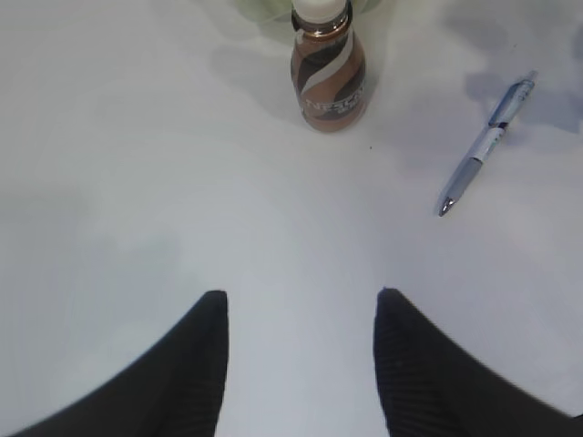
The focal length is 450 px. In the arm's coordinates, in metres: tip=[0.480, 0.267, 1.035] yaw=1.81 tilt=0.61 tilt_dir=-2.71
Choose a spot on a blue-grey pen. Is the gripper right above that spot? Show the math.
Blue-grey pen: at (521, 90)
Spot straight below the gripper: (337, 312)
Offset right in the image: about 0.157 m
Offset up in the image: about 0.184 m
Image right, in the arm's axes = (cos(yaw), sin(yaw)) = (cos(1.81), sin(1.81)) = (-0.237, 0.972)
Image up, in the arm's axes = (-sin(yaw), cos(yaw)) = (-0.972, -0.237)
Move = offset right * image right + offset up * image up = 0.157 * (-0.237, 0.972) + 0.184 * (-0.972, -0.237) = (-0.216, 0.109) m
New position = tip + move = (0.480, 0.267) + (-0.216, 0.109) = (0.264, 0.376) m
Distance to move = sqrt((-0.216)^2 + 0.109^2) = 0.242 m
Lined up (within 0.02 m)? 0.242 >= 0.02, so no
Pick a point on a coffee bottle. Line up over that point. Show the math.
Coffee bottle: at (329, 66)
Spot straight below the gripper: (337, 312)
Offset right in the image: about 0.000 m
Offset up in the image: about 0.162 m
Image right, in the arm's axes = (cos(yaw), sin(yaw)) = (cos(1.81), sin(1.81)) = (-0.237, 0.972)
Image up, in the arm's axes = (-sin(yaw), cos(yaw)) = (-0.972, -0.237)
Move = offset right * image right + offset up * image up = 0.000 * (-0.237, 0.972) + 0.162 * (-0.972, -0.237) = (-0.157, -0.038) m
New position = tip + move = (0.480, 0.267) + (-0.157, -0.038) = (0.323, 0.229) m
Distance to move = sqrt((-0.157)^2 + (-0.038)^2) = 0.162 m
Lined up before the move (within 0.02 m)? 0.162 >= 0.02, so no
